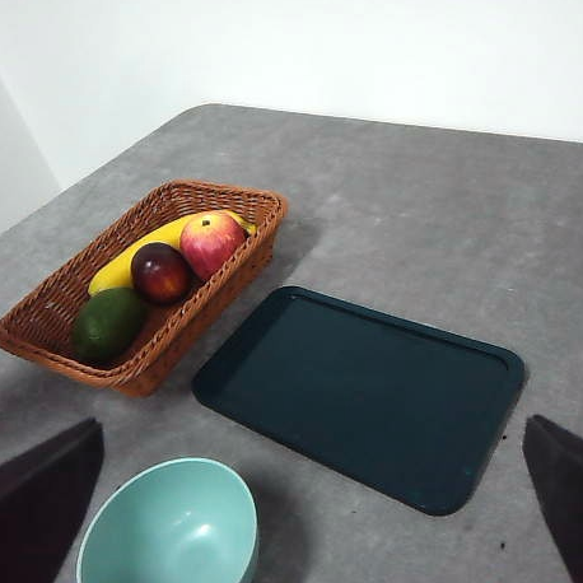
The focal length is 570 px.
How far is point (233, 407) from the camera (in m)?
0.507
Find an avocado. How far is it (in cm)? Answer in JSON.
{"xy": [108, 322], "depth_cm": 55.6}
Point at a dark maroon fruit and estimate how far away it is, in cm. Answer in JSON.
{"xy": [161, 273], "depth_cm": 58.4}
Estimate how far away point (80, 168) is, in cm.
137.3
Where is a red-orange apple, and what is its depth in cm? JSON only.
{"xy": [215, 242], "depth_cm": 58.9}
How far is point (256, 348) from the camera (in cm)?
55.6
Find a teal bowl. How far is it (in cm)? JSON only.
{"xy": [166, 535], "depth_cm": 42.0}
